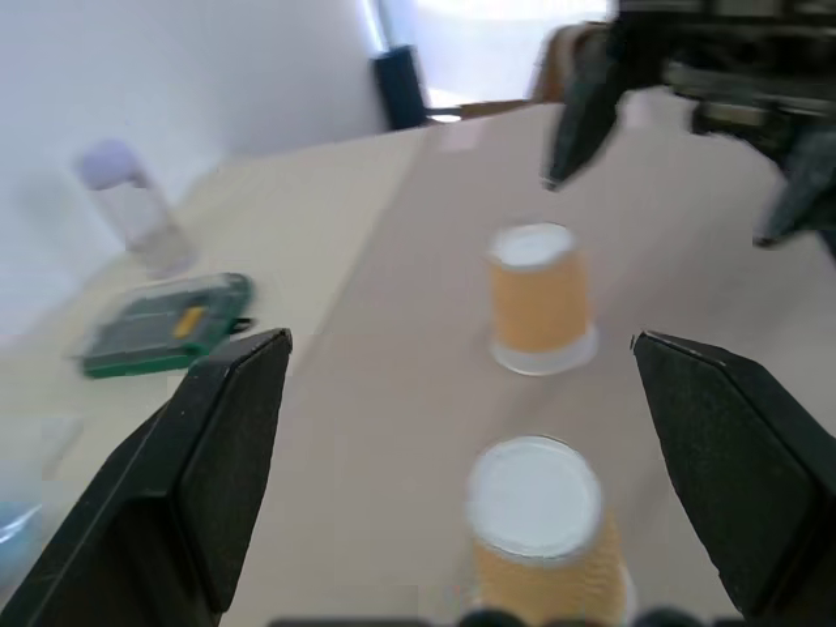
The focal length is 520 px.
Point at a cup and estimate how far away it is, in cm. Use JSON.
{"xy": [544, 329], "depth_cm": 33.3}
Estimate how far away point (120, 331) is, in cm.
53.0
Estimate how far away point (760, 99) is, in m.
0.18
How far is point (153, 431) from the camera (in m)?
0.07
